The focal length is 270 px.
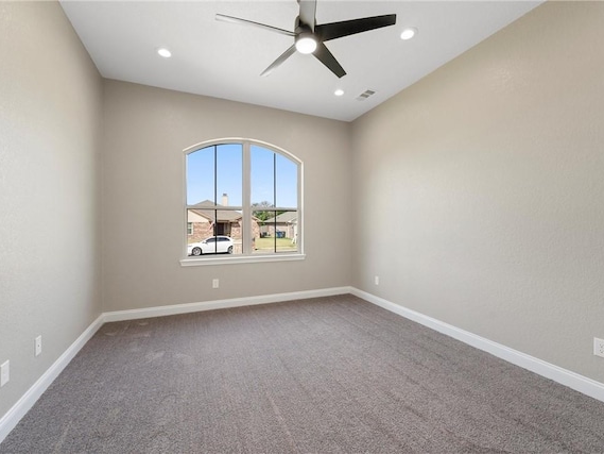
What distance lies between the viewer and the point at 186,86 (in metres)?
3.53

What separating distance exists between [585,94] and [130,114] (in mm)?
4498

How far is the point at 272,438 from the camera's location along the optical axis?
5.05ft

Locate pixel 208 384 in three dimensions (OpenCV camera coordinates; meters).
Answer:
(-0.70, 1.19, 2.08)

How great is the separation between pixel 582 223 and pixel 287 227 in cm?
341

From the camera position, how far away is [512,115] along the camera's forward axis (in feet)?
7.67

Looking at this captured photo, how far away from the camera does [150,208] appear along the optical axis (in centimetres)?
356

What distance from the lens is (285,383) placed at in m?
2.09

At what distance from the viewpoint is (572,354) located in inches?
77.1

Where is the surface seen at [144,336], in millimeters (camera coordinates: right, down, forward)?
(-1679, 1173, 2961)

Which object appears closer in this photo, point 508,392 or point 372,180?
point 508,392

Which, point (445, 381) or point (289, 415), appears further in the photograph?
point (445, 381)

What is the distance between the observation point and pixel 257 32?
2.50 metres

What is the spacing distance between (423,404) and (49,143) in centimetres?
330

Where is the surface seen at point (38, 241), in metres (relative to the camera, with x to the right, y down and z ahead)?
(-1.84, 0.10, 1.96)

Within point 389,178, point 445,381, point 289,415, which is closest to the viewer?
point 289,415

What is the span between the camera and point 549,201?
6.87ft

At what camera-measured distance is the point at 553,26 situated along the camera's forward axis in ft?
6.72

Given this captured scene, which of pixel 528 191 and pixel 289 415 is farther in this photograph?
pixel 528 191

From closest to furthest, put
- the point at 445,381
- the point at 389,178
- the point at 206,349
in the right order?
1. the point at 445,381
2. the point at 206,349
3. the point at 389,178

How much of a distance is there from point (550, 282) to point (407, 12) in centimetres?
248

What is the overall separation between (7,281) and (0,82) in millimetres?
1128

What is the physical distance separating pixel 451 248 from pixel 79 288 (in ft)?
12.5
